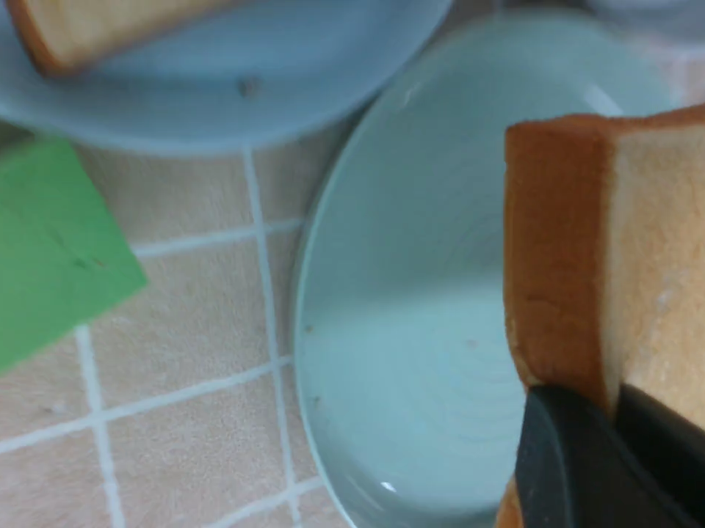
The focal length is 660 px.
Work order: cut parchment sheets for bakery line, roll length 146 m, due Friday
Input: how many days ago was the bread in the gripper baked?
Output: Can't tell from a photo when the bread was baked.
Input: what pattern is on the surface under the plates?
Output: grid of pale lines
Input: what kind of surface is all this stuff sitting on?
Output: beige, tile-look surface
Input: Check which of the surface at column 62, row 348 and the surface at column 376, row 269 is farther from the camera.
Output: The surface at column 376, row 269.
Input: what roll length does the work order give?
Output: 146 m
